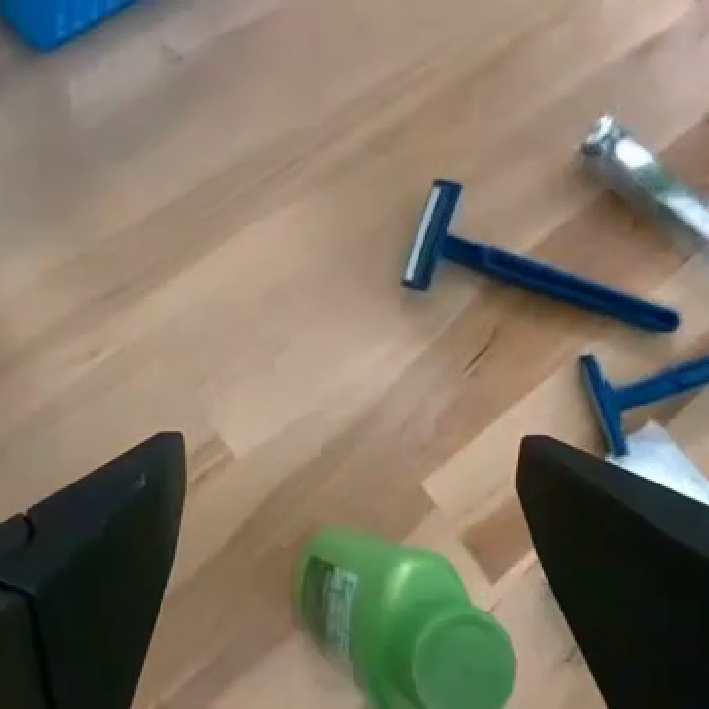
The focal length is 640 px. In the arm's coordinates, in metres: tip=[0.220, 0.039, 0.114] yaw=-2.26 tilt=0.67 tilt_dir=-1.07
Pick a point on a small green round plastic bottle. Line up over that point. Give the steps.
Small green round plastic bottle: pixel (396, 623)
Spot straight below the gripper: (232, 500)
Gap right in the picture: about 0.017 m
Gap up in the picture: about -0.029 m
Picture right, in the arm's axes = (cos(yaw), sin(yaw)) = (cos(-2.26), sin(-2.26)) = (-0.636, -0.772)
Picture up, in the arm's axes = (-sin(yaw), cos(yaw)) = (0.772, -0.636)
Move = gap right * picture right + gap up * picture up = 0.017 * (-0.636, -0.772) + (-0.029) * (0.772, -0.636) = (-0.033, 0.005) m
Goal = tip + move = (0.220, 0.039) + (-0.033, 0.005) = (0.187, 0.044) m
Length of the move = sqrt((-0.033)^2 + 0.005^2) = 0.033 m
Lined up to begin with (within 0.02 m)? 0.033 >= 0.02, so no
